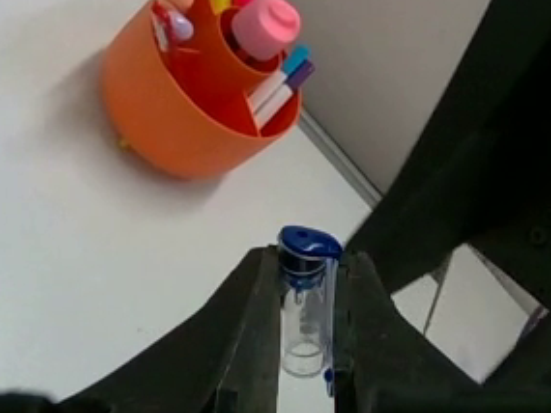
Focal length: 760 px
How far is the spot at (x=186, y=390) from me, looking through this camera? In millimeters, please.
Approximately 81 mm
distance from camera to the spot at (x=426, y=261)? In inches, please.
Approximately 8.5 in
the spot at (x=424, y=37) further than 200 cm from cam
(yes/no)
No
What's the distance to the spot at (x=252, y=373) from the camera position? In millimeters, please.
Approximately 104 mm
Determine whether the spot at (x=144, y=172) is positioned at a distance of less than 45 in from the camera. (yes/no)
Yes
